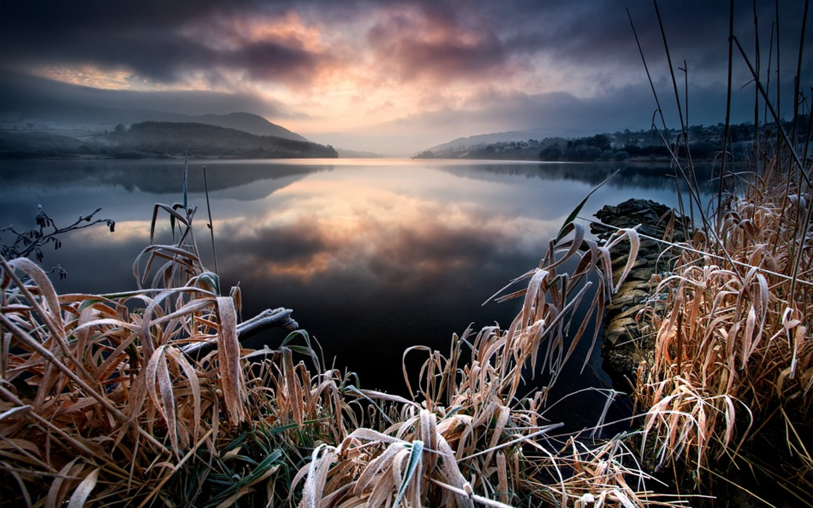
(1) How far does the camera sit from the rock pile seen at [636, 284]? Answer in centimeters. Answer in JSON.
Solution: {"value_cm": 332.8}
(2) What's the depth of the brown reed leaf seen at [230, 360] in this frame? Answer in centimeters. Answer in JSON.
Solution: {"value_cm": 83.2}
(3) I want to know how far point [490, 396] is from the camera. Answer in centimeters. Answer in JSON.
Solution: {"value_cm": 107.3}
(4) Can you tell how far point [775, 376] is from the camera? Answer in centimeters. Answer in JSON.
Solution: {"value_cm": 141.8}
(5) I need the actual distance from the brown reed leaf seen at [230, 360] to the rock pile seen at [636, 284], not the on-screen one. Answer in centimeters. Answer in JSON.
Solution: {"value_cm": 332.3}
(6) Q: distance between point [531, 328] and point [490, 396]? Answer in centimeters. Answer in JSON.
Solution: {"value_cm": 20.6}
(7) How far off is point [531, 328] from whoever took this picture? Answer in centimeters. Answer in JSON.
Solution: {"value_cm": 104.7}
